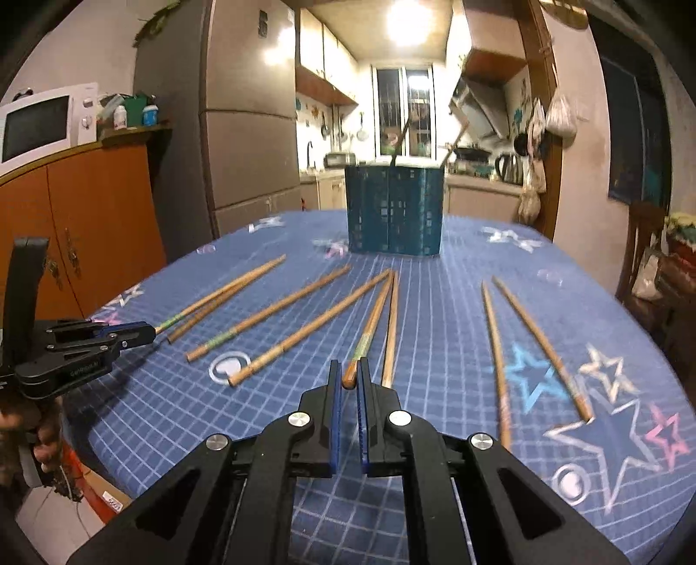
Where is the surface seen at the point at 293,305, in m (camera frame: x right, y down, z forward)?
(-0.058, 0.010, 0.284)

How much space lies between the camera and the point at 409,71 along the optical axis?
249.5cm

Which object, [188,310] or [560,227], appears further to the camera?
[560,227]

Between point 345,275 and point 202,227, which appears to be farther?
point 202,227

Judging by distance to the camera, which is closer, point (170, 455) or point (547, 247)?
point (170, 455)

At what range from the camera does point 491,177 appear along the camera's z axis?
1580 millimetres

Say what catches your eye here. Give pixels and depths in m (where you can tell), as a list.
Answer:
- orange cabinet (96, 209)
- fridge (248, 131): 0.810 m
- microwave (44, 122)

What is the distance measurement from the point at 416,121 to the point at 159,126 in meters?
3.204

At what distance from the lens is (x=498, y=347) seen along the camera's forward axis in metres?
0.195

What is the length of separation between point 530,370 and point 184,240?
1.097 meters

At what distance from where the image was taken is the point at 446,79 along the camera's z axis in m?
2.357

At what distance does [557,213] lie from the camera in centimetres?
99.3

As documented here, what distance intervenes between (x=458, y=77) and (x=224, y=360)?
99.93 inches

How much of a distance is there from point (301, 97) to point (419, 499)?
9.903 feet

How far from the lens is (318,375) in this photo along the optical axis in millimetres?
189

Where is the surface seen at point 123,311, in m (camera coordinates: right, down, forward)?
(-0.322, 0.023, 0.287)

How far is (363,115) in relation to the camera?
2.876 metres

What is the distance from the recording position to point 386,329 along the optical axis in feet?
0.783
